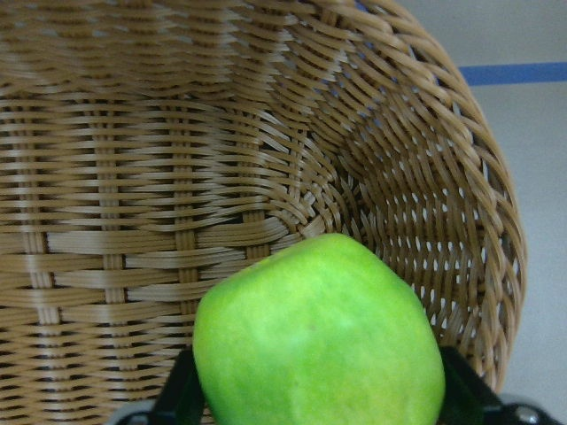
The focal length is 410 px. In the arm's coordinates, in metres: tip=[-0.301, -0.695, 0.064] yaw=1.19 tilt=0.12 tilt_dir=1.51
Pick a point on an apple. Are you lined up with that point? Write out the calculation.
Apple: at (314, 336)
Going straight down, the gripper lands at: (315, 360)
Gap right in the image ≈ -0.006 m
Gap up in the image ≈ 0.023 m
Image right, in the arm's axes = (cos(yaw), sin(yaw)) = (cos(1.19), sin(1.19)) = (0.372, 0.928)
Image up, in the arm's axes = (-sin(yaw), cos(yaw)) = (-0.928, 0.372)
Move = gap right × image right + gap up × image up = -0.006 × (0.372, 0.928) + 0.023 × (-0.928, 0.372) = (-0.024, 0.003) m
New position = tip + move = (-0.301, -0.695) + (-0.024, 0.003) = (-0.325, -0.692) m
Length of the move = √((-0.024)² + 0.003²) = 0.024 m
Lined up (within 0.02 m)? 0.024 ≥ 0.02, so no
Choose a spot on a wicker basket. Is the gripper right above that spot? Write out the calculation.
Wicker basket: at (183, 139)
Going straight down, the gripper lands at: (315, 360)
Gap right in the image ≈ -0.053 m
Gap up in the image ≈ 0.091 m
Image right, in the arm's axes = (cos(yaw), sin(yaw)) = (cos(1.19), sin(1.19)) = (0.372, 0.928)
Image up, in the arm's axes = (-sin(yaw), cos(yaw)) = (-0.928, 0.372)
Move = gap right × image right + gap up × image up = -0.053 × (0.372, 0.928) + 0.091 × (-0.928, 0.372) = (-0.104, -0.015) m
New position = tip + move = (-0.301, -0.695) + (-0.104, -0.015) = (-0.405, -0.710) m
Length of the move = √((-0.104)² + (-0.015)²) = 0.105 m
Lined up (within 0.02 m)? 0.105 ≥ 0.02, so no
